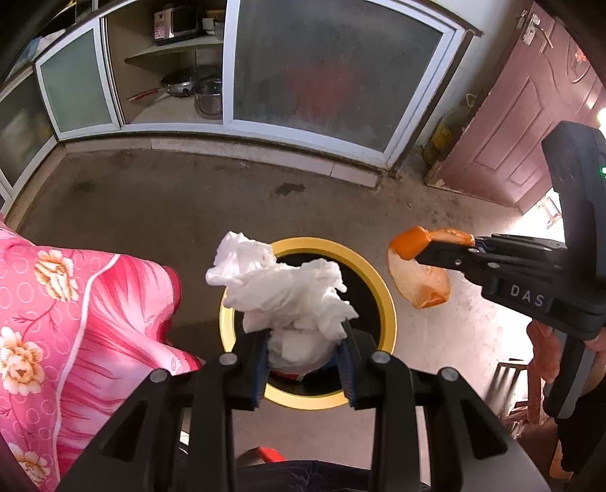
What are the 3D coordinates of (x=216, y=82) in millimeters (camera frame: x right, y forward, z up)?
(-338, 674, 684)

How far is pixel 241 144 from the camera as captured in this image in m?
0.773

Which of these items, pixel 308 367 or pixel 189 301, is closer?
pixel 308 367

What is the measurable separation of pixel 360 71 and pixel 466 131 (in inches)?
21.20

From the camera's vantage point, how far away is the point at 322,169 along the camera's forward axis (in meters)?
0.838

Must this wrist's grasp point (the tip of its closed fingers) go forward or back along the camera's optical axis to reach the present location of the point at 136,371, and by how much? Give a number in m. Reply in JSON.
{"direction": "forward", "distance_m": 0.027}

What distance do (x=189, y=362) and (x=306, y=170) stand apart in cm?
77.4

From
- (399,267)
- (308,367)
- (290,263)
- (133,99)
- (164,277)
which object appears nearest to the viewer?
(308,367)

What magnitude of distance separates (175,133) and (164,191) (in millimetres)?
244

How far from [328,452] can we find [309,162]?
93.4 centimetres

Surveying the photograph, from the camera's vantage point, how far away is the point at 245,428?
1.454ft

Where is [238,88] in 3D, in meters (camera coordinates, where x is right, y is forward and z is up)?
(-0.202, 0.565, 0.528)

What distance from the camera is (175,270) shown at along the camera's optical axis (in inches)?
23.50

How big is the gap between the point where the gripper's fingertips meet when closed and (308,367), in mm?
43

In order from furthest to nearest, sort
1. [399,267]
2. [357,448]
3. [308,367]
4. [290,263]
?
[357,448]
[290,263]
[399,267]
[308,367]

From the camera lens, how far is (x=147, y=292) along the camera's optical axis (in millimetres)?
245

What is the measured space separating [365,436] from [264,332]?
617 millimetres

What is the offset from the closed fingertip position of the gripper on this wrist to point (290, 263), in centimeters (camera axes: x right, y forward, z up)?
(-2.1, 27.1, 2.5)

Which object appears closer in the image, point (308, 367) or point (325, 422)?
point (308, 367)

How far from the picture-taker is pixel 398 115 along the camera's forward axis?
22.83 inches

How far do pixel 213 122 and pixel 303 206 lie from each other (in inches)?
18.38

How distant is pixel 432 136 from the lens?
1011 millimetres

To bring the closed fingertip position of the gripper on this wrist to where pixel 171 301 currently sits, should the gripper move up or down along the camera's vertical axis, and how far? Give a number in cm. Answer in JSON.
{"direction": "down", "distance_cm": 3.3}

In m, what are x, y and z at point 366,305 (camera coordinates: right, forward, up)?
(0.115, 0.404, -0.086)

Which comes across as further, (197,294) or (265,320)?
(197,294)

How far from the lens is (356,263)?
38.9cm

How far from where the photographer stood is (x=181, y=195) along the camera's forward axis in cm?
71.6
